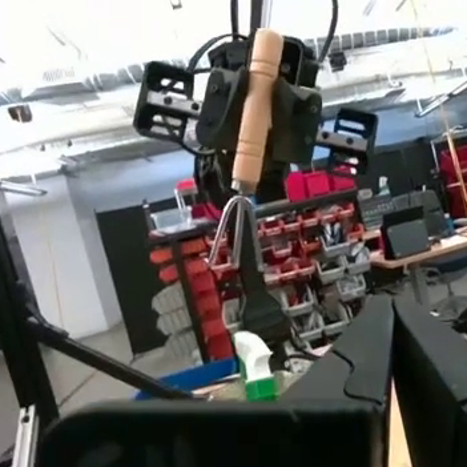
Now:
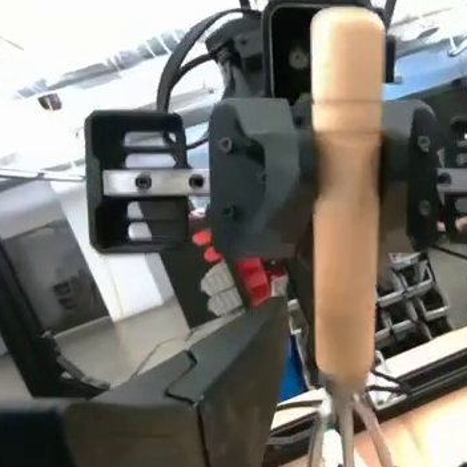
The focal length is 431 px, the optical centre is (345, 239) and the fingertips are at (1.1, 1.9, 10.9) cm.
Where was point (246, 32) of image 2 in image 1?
[234, 49]
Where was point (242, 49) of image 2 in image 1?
[230, 58]
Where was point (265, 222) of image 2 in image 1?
[223, 121]
